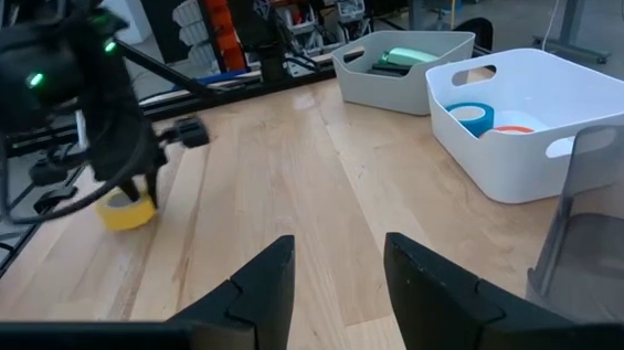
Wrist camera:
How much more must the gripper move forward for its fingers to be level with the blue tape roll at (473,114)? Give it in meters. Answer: Around 0.346m.
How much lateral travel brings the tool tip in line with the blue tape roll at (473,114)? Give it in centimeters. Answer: 19.9cm right.
